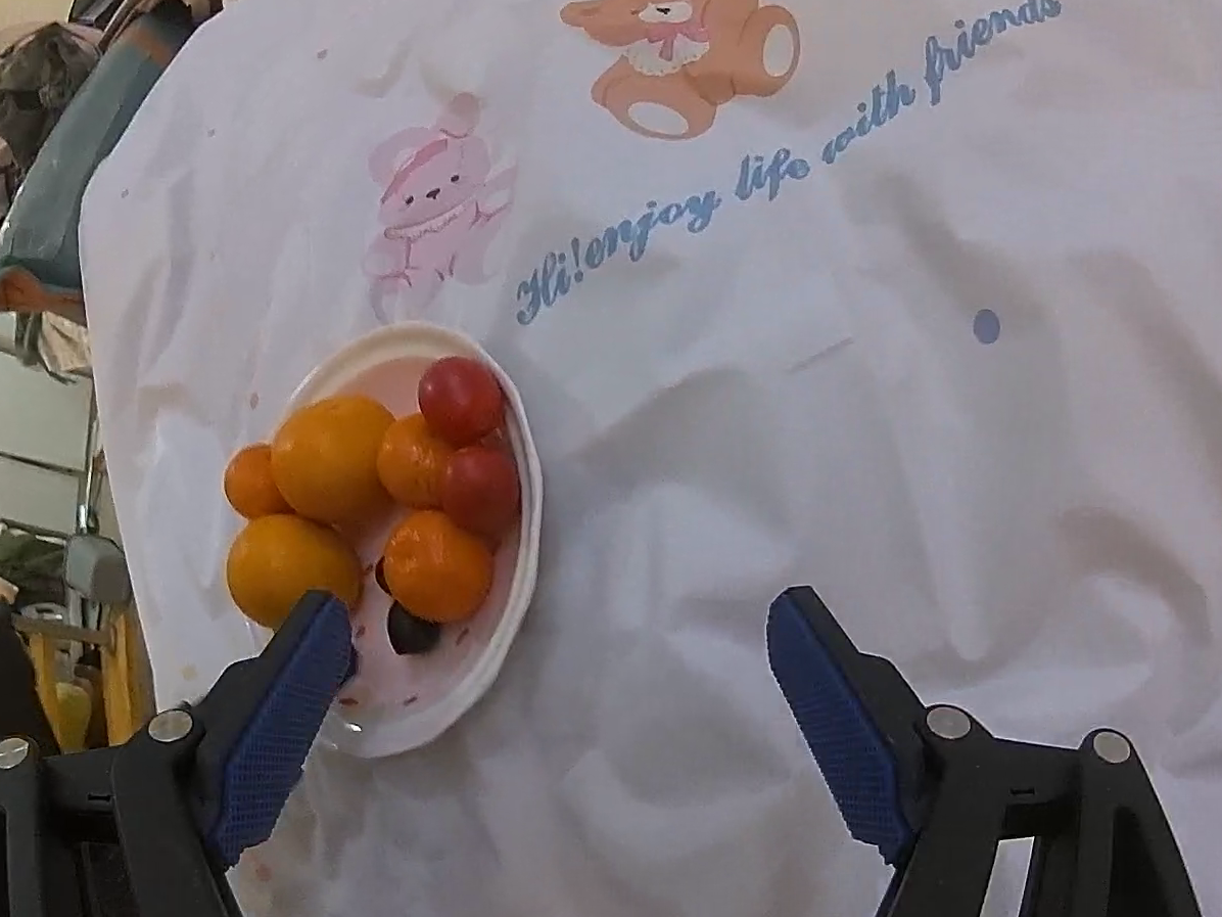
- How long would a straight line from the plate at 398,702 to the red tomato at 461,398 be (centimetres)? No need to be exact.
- 13 cm
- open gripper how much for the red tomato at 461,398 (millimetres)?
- 32 mm
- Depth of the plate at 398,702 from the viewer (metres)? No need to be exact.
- 0.25 m
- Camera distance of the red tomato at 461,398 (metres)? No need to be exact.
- 0.23 m
